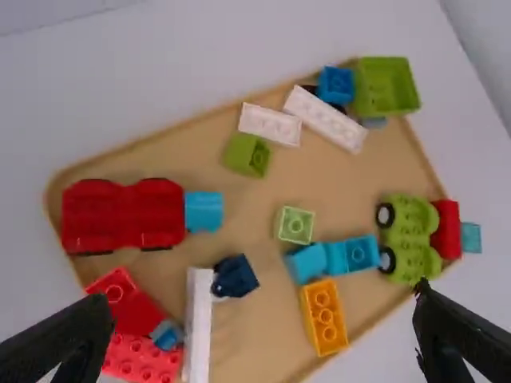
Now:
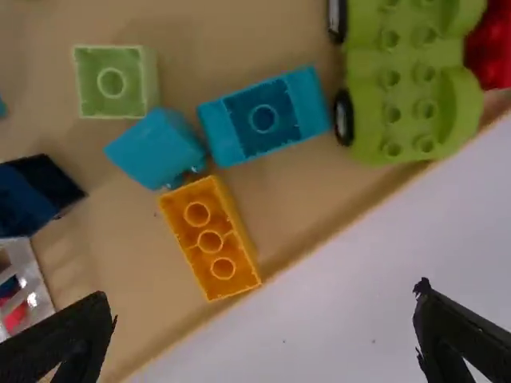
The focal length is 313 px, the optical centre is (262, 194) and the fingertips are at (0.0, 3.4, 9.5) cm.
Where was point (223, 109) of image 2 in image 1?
[343, 246]
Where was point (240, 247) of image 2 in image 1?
[340, 321]
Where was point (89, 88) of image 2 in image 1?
[285, 226]
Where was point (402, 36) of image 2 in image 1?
[409, 230]
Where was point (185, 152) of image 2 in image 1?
[322, 265]
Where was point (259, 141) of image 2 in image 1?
[353, 265]
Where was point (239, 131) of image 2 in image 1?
[347, 258]
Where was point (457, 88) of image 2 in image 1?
[431, 255]
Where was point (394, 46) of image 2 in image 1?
[407, 233]
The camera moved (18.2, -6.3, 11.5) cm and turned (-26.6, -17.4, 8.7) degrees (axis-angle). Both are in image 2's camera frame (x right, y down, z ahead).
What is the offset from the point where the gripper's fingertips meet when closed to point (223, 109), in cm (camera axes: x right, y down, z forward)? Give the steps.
Match in image 1: (343, 246)
Lens distortion: small
Corrected for the turn = (343, 246) rotated by (26.6, 17.4, -8.7) degrees = (461, 69)
Disparity in x = 461 - 223 = 238 px
Pixels from centre = 461 - 262 = 199 px
Depth = (focal length · move right - pixels from centre · move ahead) / disparity = (313 · 18.2 - 199 · 11.5) / 238 = (5696.6 - 2288.5) / 238 = 3408.1 / 238 = 14.3 cm
Right of the camera = (x - centre x) · depth / focal length = (223 - 262) · 14.3 / 313 = -1.8 cm
Down from the camera = (y - centre y) · depth / focal length = (109 - 194) · 14.3 / 313 = -3.9 cm
From the fingertips = (right, down, depth) - fingertips = (-1.8, -3.9, 14.3) - (0.0, 3.4, 9.5) = (-1.8, -7.3, 4.8) cm
Would the fingertips close on that exact spot? no
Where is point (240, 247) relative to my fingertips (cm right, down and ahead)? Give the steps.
Match in image 1: (340, 321)
Lens distortion: small
Corrected for the turn = (340, 321) rotated by (26.6, 17.4, -8.7) degrees = (453, 153)
Disparity in x = 453 - 240 = 213 px
Pixels from centre = 453 - 262 = 191 px
Depth = (focal length · move right - pixels from centre · move ahead) / disparity = (313 · 18.2 - 191 · 11.5) / 213 = (5696.6 - 2196.5) / 213 = 3500.1 / 213 = 16.4 cm
Right of the camera = (x - centre x) · depth / focal length = (240 - 262) · 16.4 / 313 = -1.2 cm
Down from the camera = (y - centre y) · depth / focal length = (247 - 194) · 16.4 / 313 = 2.8 cm
From the fingertips = (right, down, depth) - fingertips = (-1.2, 2.8, 16.4) - (0.0, 3.4, 9.5) = (-1.2, -0.6, 6.9) cm
Would the fingertips close on that exact spot? no
